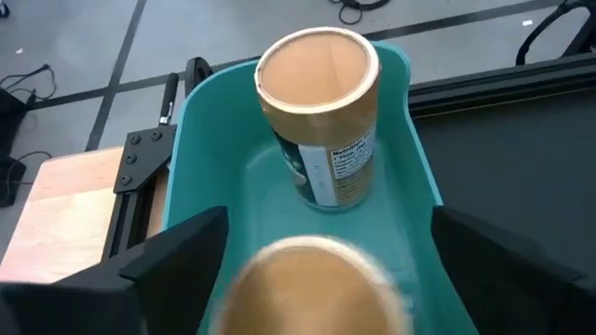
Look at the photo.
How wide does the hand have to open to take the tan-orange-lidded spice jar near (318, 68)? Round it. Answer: 6 centimetres or so.
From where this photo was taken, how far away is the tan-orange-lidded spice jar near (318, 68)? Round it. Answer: I'd say 14 centimetres.
